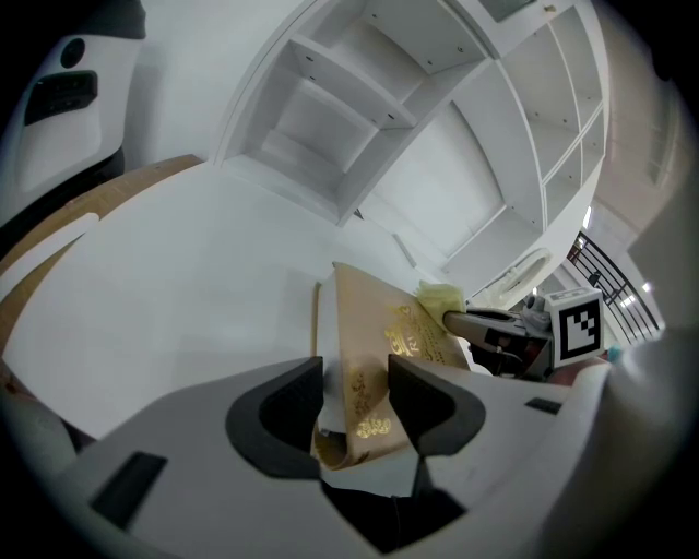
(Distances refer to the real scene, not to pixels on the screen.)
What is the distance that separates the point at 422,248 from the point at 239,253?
2.494 ft

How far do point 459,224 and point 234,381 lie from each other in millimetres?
917

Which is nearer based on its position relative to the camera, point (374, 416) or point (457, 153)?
point (374, 416)

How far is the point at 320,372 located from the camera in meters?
0.100

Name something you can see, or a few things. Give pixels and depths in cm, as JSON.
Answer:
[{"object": "cloth", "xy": [442, 298], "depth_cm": 20.4}]

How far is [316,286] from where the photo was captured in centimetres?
19.2

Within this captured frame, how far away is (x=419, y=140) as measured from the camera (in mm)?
425

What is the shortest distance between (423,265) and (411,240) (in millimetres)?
176

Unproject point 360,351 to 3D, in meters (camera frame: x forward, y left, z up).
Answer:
(0.110, -0.005, -0.050)

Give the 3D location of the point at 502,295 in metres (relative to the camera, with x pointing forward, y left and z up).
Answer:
(1.244, -1.415, -0.148)

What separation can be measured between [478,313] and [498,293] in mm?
1494

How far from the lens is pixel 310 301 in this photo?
0.565 ft

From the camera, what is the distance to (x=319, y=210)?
0.323 meters

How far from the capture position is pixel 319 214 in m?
0.324

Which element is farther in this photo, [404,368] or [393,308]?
[393,308]

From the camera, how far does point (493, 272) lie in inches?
24.82

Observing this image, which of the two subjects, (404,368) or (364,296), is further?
(364,296)

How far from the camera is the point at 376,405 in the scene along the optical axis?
0.102m
